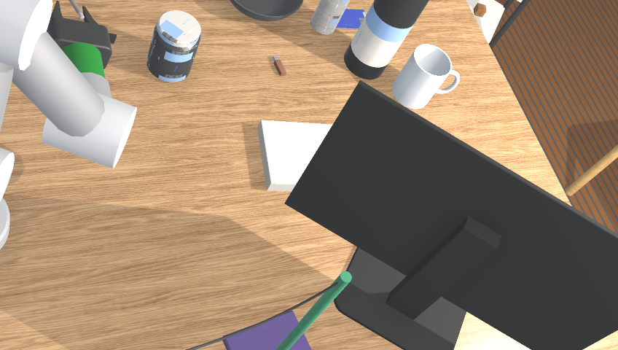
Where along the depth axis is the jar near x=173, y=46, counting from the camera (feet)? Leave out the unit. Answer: 4.3
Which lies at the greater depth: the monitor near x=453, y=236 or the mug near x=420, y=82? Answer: mug
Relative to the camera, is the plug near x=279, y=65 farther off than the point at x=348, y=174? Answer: yes
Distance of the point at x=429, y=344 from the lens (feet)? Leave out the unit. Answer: 4.2
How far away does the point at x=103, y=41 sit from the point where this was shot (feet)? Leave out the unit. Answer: 4.0
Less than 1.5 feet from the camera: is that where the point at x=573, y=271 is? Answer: no
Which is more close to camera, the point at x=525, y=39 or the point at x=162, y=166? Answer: point at x=162, y=166
